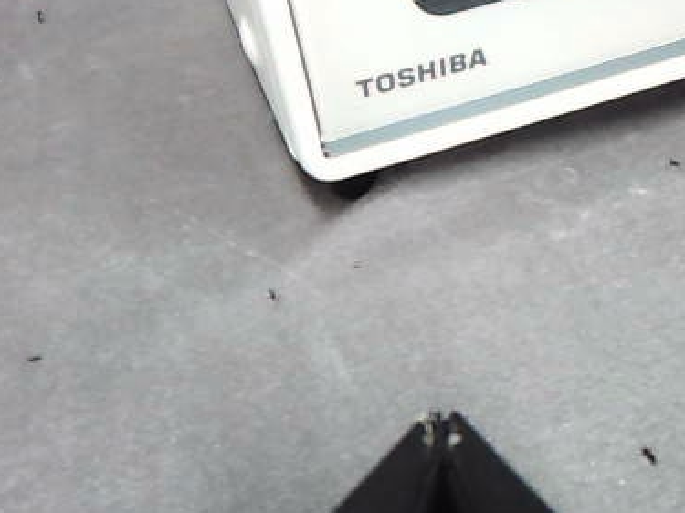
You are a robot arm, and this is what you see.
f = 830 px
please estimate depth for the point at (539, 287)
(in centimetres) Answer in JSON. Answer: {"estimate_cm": 24.4}
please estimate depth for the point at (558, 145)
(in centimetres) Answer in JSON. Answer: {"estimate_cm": 29.2}
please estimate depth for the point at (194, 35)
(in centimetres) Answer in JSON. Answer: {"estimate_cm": 39.3}
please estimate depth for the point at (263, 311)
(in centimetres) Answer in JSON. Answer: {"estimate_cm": 25.7}
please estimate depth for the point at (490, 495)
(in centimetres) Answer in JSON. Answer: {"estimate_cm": 9.8}
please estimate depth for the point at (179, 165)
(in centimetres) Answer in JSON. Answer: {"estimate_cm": 32.0}
